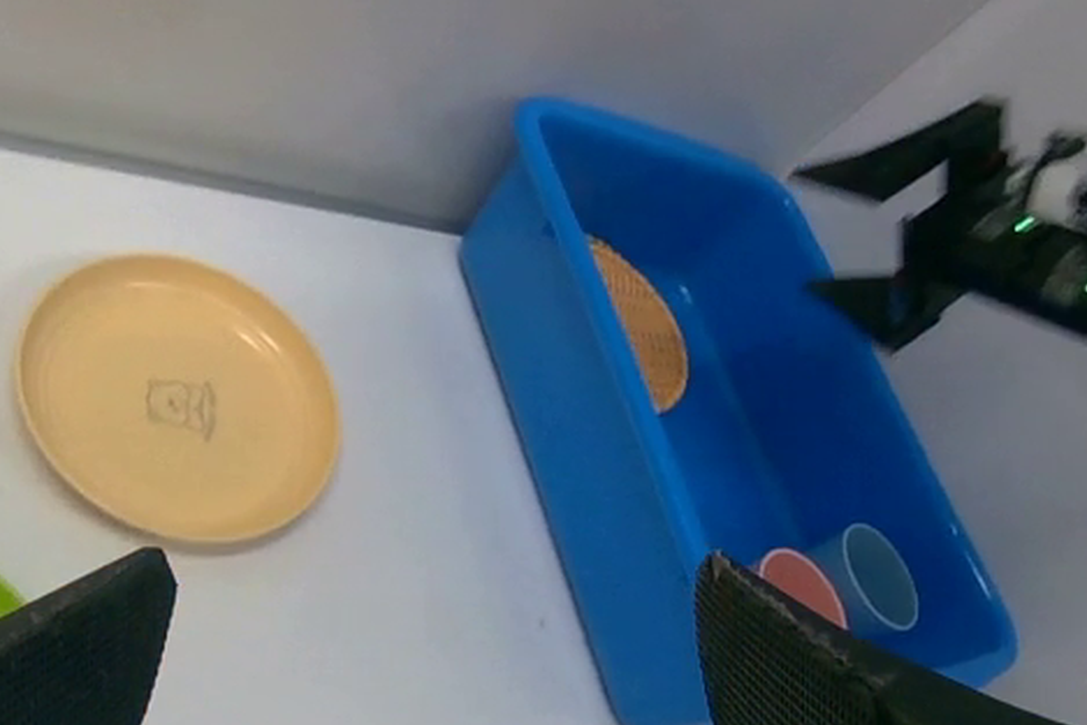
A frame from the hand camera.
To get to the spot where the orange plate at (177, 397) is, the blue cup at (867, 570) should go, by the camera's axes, 490mm left, 124mm up and 139mm back.
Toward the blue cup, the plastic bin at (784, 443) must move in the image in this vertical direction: down.
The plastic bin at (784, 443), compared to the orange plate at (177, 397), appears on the right side in the image.
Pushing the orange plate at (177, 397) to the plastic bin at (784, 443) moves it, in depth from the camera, farther
